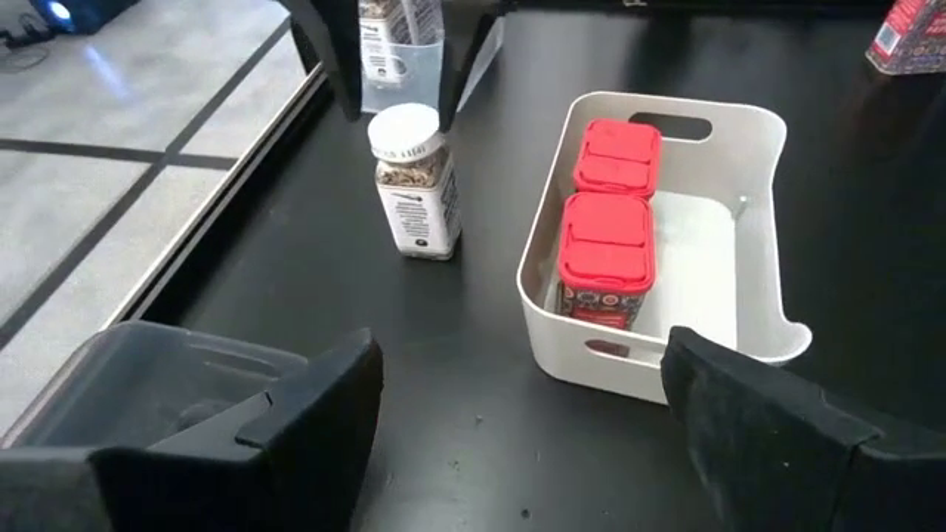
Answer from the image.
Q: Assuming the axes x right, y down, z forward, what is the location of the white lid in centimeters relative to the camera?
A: (-4.2, -7.8, 28.3)
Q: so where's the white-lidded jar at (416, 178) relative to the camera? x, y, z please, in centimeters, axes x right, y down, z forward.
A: (-3.9, -5.8, 30.1)
